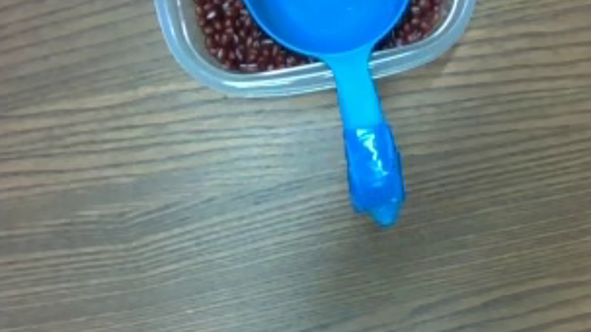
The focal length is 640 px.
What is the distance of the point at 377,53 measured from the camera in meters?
0.320

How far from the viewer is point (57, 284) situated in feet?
1.349

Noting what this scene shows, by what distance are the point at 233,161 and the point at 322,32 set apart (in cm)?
10.2

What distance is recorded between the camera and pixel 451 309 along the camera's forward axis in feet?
1.284

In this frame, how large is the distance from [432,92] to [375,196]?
0.365ft

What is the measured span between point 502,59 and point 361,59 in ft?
0.393

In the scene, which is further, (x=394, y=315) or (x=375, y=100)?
(x=394, y=315)

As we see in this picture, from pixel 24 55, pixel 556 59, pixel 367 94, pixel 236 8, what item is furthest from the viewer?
pixel 24 55

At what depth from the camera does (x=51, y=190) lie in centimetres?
40.8

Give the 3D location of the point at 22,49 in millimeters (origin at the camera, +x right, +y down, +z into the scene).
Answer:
(-162, -70, 404)

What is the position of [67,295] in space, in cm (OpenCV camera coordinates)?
(-13.9, 8.0, 41.1)

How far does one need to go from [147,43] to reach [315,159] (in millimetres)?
123

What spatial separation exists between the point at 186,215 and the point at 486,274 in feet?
0.626

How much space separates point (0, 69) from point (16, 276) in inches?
4.98

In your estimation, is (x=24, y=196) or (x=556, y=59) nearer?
(x=556, y=59)

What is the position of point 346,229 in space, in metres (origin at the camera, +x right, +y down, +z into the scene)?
(0.033, 0.039, 0.394)

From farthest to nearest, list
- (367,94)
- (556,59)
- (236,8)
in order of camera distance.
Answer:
(556,59), (236,8), (367,94)

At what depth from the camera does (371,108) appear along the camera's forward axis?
303 mm

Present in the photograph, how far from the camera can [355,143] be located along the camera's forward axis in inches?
11.96

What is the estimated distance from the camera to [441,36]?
31.5 cm

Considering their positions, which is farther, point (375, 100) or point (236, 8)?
point (236, 8)

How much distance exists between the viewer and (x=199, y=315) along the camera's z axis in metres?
0.405

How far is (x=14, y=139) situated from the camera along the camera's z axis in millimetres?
408
